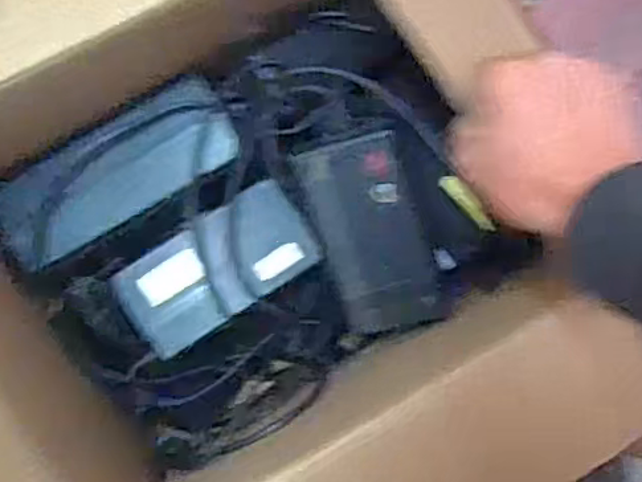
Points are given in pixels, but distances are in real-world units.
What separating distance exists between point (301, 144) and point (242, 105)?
0.192 feet

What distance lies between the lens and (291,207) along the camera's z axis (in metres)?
0.633

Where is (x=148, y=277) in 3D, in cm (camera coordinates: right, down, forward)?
(-13.6, 2.9, 63.0)

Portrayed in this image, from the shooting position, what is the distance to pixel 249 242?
635 mm

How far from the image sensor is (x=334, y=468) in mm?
528

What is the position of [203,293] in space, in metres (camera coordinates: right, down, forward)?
(-0.093, 0.042, 0.628)

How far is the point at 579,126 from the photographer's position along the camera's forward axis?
0.387m

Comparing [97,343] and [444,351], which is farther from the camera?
[97,343]

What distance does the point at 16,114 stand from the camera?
596mm

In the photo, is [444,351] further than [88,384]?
No

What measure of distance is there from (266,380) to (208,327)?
0.260 ft

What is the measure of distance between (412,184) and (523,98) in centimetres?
20.8

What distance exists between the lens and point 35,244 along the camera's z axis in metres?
0.631

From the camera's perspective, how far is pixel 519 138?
40.5 cm

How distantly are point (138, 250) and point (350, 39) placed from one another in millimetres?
239

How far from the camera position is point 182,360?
0.659 m

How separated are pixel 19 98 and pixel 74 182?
0.254 ft

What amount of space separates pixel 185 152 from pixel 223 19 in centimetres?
11.0

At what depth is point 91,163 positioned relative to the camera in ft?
2.088

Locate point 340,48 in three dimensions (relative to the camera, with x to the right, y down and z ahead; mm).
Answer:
(16, -150, 605)
